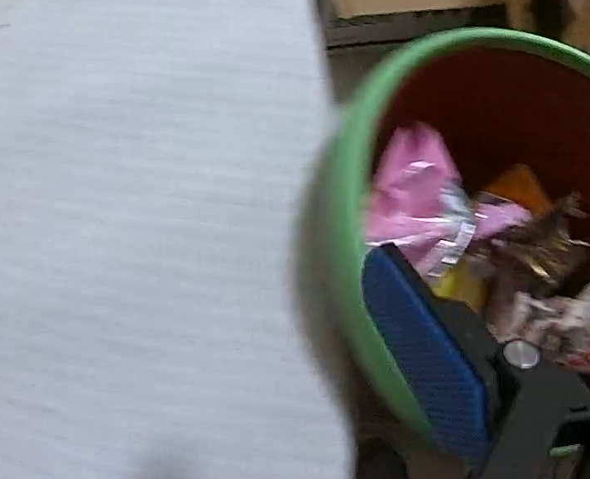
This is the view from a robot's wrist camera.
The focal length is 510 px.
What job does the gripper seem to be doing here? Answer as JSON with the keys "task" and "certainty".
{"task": "reaching into or dropping something into a bin of crumpled wrappers", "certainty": "low"}

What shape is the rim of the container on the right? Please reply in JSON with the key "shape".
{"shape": "round"}

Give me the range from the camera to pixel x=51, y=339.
Pixel x=51, y=339 sits about 22.0 centimeters away.

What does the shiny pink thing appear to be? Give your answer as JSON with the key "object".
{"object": "a crumpled, shiny piece of wrapper or foil"}

